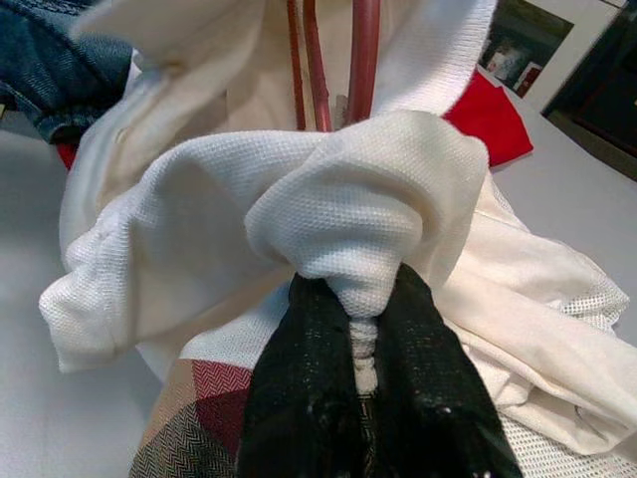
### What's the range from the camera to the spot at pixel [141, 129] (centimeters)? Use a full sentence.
The estimated depth of the spot at pixel [141, 129] from the camera is 14.6 centimeters.

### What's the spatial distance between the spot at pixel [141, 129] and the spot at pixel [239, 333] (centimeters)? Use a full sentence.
A straight line from the spot at pixel [141, 129] to the spot at pixel [239, 333] would be 9.0 centimeters long.

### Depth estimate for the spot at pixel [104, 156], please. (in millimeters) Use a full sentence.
Looking through the camera, the spot at pixel [104, 156] is about 144 millimeters away.

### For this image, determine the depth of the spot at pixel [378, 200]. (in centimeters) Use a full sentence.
The camera sees the spot at pixel [378, 200] at a depth of 6.6 centimeters.

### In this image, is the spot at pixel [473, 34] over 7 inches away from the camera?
No.

